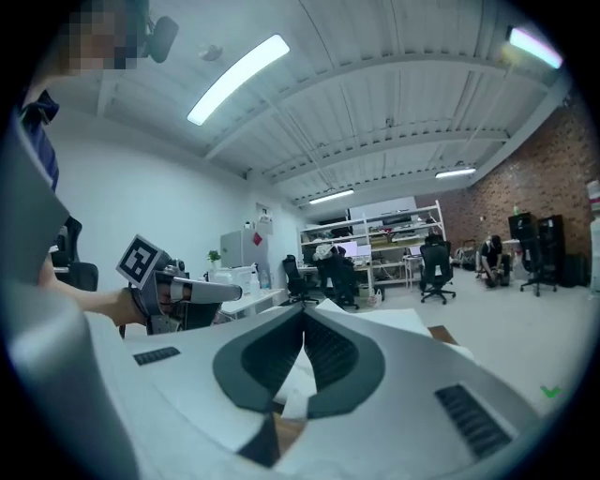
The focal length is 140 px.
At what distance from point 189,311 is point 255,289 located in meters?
0.96

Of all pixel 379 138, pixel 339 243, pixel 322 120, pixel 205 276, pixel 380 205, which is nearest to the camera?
pixel 205 276

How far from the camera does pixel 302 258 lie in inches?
162.55

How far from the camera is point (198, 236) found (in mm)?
1692

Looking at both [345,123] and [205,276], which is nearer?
[205,276]

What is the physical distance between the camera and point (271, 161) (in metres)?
2.53

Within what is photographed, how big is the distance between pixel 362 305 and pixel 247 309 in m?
2.18

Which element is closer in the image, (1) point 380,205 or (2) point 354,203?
(2) point 354,203

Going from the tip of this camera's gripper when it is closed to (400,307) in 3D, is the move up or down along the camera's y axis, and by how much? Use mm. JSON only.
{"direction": "down", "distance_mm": 1108}

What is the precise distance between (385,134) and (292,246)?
132.35 inches

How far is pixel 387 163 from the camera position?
2.72 metres

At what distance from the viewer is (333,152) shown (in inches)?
94.28

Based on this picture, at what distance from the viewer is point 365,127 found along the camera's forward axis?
1751 millimetres

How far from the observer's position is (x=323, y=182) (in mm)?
3549

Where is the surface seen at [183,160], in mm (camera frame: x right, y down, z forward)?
(-1696, -1110, 1520)

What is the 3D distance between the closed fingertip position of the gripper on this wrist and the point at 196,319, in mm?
188

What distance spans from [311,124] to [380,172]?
226.6 cm

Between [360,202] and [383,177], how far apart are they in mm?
991

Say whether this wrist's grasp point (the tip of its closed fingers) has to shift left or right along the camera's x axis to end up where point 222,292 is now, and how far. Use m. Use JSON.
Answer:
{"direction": "left", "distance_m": 0.109}

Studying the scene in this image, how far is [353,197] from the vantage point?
13.537 feet

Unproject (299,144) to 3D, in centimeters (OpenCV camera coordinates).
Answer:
(-3.5, -159.1, 215.2)

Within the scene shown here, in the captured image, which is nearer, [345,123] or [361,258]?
[345,123]

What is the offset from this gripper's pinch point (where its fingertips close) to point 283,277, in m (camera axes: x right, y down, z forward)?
(-0.385, 0.818, 2.892)

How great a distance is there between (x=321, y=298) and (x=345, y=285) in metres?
1.26

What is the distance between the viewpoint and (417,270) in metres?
2.75

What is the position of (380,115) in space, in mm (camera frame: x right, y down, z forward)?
(1137, -1772, 1500)

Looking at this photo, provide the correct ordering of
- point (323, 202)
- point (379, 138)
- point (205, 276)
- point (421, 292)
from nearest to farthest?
point (205, 276)
point (379, 138)
point (421, 292)
point (323, 202)
